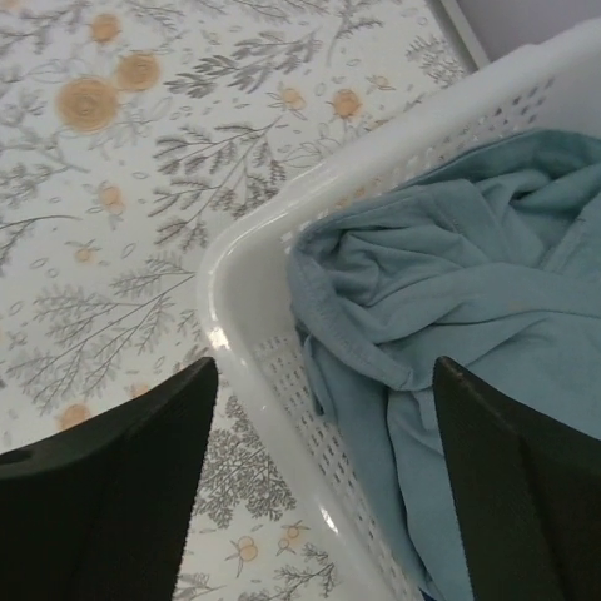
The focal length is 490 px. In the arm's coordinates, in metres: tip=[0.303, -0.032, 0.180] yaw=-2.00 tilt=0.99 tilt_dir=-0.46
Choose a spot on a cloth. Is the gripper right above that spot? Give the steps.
Cloth: at (498, 263)
Spot straight below the gripper: (318, 366)
Gap right in the image ≈ 0.092 m
Gap up in the image ≈ 0.053 m
Image right, in the arm's axes = (cos(yaw), sin(yaw)) = (cos(-2.00), sin(-2.00)) = (-0.416, -0.909)
Image up, in the arm's axes = (-sin(yaw), cos(yaw)) = (0.909, -0.416)
Move = gap right × image right + gap up × image up = 0.092 × (-0.416, -0.909) + 0.053 × (0.909, -0.416) = (0.010, -0.106) m
Target = tip + move = (0.303, -0.032) + (0.010, -0.106) = (0.313, -0.138) m
Length of the move = √(0.010² + (-0.106)²) = 0.106 m
Lined up (within 0.02 m)? 0.106 ≥ 0.02, so no
